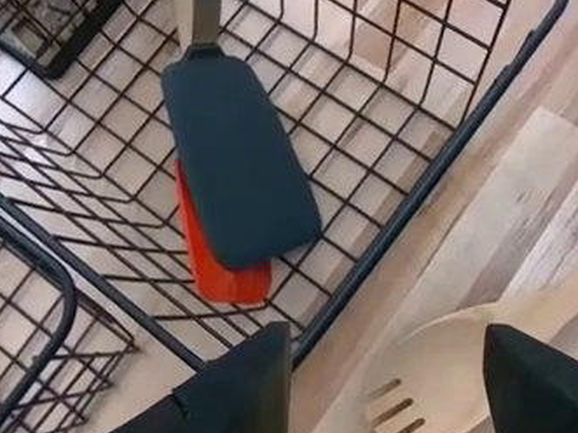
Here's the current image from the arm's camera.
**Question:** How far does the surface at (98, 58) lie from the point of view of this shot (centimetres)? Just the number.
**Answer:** 41.2

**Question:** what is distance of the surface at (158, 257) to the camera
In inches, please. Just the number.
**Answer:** 14.3

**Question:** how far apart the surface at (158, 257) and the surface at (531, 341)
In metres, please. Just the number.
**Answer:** 0.298

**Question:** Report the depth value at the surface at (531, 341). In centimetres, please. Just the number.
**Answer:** 9.1

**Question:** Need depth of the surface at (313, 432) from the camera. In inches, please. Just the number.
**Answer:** 12.4

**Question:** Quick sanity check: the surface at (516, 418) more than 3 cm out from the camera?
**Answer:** Yes.

